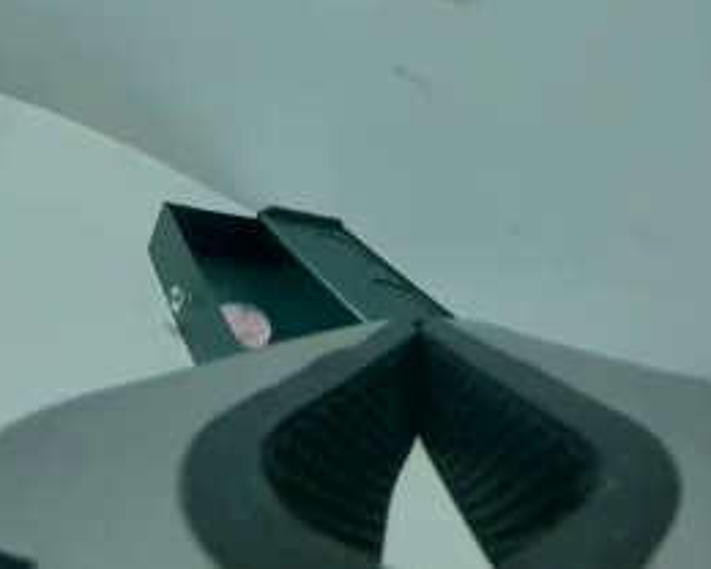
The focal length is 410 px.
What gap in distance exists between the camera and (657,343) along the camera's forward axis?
56.3 centimetres

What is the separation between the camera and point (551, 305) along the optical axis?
1.958 feet

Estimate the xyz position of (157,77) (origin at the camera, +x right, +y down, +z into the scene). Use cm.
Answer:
(-40.7, -37.5, 71.6)

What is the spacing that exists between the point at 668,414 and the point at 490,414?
0.116 ft

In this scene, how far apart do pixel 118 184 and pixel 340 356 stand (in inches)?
20.34

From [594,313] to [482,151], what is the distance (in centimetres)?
29.9

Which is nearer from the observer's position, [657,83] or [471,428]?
[471,428]

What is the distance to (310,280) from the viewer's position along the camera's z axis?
42.8 centimetres

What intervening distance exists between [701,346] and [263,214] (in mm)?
664

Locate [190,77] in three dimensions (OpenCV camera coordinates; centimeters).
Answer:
(-32.6, -36.4, 69.3)

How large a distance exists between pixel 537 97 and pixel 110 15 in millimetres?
912

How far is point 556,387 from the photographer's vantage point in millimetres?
82

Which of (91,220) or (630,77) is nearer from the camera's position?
(91,220)

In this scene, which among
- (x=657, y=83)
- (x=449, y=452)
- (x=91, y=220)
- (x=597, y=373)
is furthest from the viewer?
(x=657, y=83)

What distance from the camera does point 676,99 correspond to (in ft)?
1.521

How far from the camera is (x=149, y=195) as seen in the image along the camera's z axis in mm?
523

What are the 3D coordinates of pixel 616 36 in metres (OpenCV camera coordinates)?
(0.397, -0.346, 0.465)

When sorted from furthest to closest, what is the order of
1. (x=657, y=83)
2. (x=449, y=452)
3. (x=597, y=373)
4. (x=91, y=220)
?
(x=657, y=83) > (x=91, y=220) > (x=449, y=452) > (x=597, y=373)

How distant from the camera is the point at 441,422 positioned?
11.2 cm

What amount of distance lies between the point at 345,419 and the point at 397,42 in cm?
62.4

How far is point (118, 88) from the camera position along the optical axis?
2.470 feet

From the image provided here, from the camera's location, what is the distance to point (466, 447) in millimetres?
102

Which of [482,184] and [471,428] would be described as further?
[482,184]
